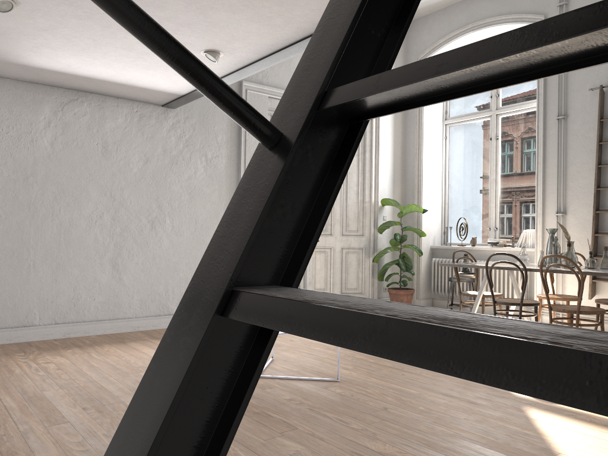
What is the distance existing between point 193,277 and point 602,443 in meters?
2.87

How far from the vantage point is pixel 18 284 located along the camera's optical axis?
4962 mm

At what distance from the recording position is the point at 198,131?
20.0 feet

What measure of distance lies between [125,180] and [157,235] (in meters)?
0.68

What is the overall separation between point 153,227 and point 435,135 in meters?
4.62

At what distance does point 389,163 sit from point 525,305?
368 cm

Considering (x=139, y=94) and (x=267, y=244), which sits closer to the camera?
(x=267, y=244)

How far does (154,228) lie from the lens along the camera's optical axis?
18.9 ft

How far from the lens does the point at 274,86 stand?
6739 millimetres

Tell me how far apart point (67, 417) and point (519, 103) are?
22.0 ft

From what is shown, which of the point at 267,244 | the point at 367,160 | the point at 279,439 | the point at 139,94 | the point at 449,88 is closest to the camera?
the point at 449,88

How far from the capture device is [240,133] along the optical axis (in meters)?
6.41

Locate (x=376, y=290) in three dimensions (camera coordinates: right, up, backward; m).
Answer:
(1.08, -0.86, -7.82)

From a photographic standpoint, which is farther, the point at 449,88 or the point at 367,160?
the point at 367,160

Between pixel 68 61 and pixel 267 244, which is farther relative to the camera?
pixel 68 61

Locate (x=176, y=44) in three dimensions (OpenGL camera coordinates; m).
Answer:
(-0.12, 0.18, -0.51)

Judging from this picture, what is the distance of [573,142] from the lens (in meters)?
6.20

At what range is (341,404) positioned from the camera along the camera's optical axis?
3.26 m

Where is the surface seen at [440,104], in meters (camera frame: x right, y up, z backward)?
(2.13, 2.00, -8.22)

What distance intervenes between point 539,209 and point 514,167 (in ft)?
3.38

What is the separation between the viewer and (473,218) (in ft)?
25.7

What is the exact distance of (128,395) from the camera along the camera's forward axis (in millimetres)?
3355

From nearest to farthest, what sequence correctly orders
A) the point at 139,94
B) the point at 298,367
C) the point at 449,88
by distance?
the point at 449,88
the point at 298,367
the point at 139,94
